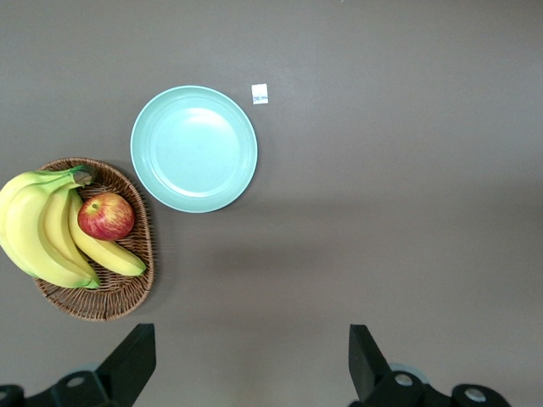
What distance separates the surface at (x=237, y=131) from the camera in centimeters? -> Approx. 52.5 cm
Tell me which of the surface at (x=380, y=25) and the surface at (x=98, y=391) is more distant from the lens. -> The surface at (x=380, y=25)
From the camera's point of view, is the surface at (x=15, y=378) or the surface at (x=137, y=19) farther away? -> The surface at (x=15, y=378)
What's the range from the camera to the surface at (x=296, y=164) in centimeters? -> Approx. 54.5 cm
